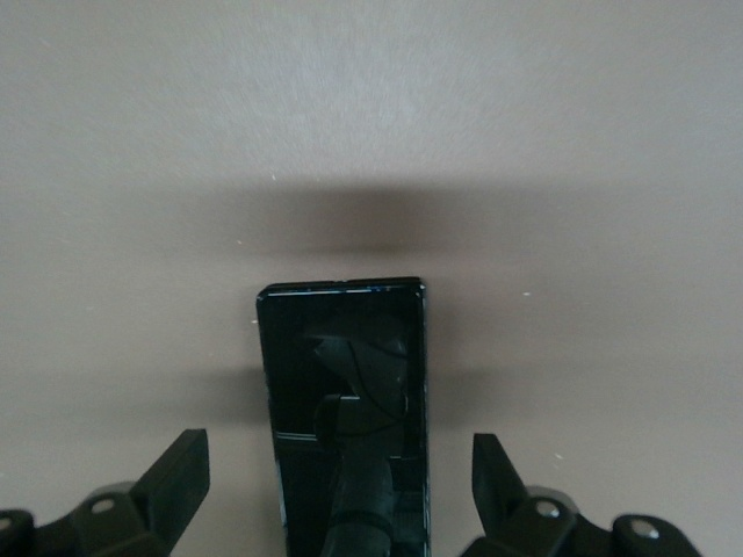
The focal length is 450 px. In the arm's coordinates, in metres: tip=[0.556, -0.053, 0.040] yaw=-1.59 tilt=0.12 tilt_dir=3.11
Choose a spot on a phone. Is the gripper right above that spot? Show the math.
Phone: pixel (343, 395)
Spot straight below the gripper: (349, 397)
Gap right in the image: about -0.002 m
Gap up in the image: about 0.001 m
Image right, in the arm's axes = (cos(yaw), sin(yaw)) = (cos(-1.59), sin(-1.59)) = (-0.019, -1.000)
Image up, in the arm's axes = (-sin(yaw), cos(yaw)) = (1.000, -0.019)
Move = gap right * image right + gap up * image up = -0.002 * (-0.019, -1.000) + 0.001 * (1.000, -0.019) = (0.001, 0.002) m
New position = tip + move = (0.556, -0.053) + (0.001, 0.002) = (0.557, -0.051) m
Length of the move = sqrt(0.001^2 + 0.002^2) = 0.002 m
Lined up (within 0.02 m)? 0.002 < 0.02, so yes
